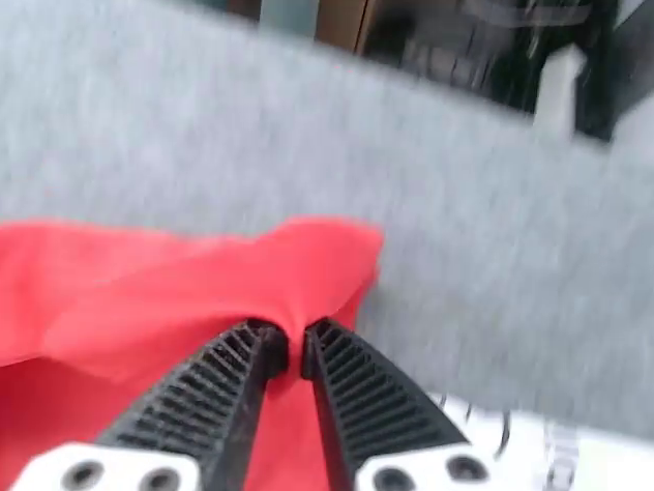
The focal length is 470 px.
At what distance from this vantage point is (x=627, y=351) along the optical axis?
0.882ft

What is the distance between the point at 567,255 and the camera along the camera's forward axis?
28.2 centimetres

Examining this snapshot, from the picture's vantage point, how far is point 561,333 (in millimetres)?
268

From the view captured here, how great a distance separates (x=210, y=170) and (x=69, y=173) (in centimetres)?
7.7

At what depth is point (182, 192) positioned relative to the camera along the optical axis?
26.7 centimetres

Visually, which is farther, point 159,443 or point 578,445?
point 578,445

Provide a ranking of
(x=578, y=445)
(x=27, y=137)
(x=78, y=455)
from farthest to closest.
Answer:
(x=27, y=137) > (x=578, y=445) > (x=78, y=455)

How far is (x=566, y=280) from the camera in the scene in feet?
0.910

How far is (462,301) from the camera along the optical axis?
0.267 m

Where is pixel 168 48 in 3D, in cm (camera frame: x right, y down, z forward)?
(-9.8, -12.2, 29.0)

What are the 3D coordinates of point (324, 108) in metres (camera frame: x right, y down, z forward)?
(-0.002, -0.085, 0.290)

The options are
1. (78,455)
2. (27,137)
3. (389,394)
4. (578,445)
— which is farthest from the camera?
(27,137)

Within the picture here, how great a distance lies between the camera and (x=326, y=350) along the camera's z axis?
0.113 metres

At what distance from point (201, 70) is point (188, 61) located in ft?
0.033

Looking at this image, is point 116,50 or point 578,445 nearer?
point 578,445

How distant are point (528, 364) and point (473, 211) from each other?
0.091 m

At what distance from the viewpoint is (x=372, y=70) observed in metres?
0.299

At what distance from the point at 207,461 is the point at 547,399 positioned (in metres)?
0.231

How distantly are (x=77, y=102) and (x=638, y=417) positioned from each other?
36.4 centimetres

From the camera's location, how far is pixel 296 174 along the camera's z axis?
278 millimetres

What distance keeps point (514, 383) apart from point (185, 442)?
0.219 meters

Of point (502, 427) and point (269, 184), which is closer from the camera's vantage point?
point (502, 427)

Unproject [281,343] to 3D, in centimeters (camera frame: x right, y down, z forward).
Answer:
(-1.2, 2.6, 12.6)
